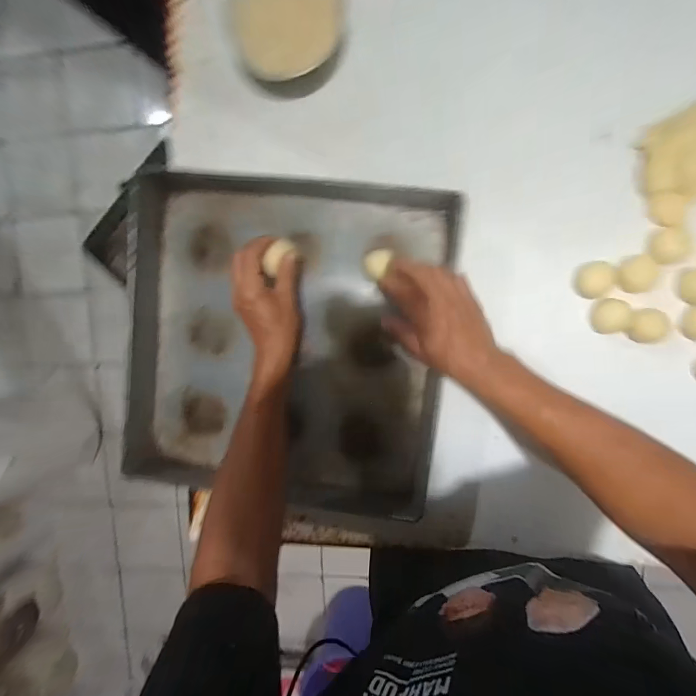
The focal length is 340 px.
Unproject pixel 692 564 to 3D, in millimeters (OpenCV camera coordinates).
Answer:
(272, 171, 271)

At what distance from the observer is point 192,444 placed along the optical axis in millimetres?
578

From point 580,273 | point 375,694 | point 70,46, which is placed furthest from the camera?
point 70,46

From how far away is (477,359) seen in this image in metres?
0.366

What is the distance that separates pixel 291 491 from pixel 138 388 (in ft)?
0.944

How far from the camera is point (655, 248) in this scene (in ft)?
1.559

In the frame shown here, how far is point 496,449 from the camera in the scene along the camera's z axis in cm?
53.2

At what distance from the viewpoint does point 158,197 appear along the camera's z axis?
512 millimetres

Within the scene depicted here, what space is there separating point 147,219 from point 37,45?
132.6cm

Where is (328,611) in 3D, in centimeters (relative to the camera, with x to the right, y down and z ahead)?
(-8.0, 109.7, 142.7)

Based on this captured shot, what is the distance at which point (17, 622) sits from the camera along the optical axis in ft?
4.632

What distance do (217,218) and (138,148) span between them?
1.211 metres

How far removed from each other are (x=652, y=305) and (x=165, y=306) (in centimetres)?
71.4

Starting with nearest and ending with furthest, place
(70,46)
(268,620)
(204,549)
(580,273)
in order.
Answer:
(268,620), (204,549), (580,273), (70,46)

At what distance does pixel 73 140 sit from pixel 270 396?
1.540 m

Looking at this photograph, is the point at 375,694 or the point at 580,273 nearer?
the point at 375,694

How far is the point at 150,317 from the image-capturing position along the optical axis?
1.735ft

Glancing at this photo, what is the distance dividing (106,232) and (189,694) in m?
1.224

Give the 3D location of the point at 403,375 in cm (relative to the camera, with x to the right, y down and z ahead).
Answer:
(8.4, 4.3, 52.7)

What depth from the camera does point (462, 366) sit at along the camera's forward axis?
36.9cm

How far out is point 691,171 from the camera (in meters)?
0.431

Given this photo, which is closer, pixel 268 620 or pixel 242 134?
pixel 268 620

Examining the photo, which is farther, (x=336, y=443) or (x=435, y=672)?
(x=336, y=443)
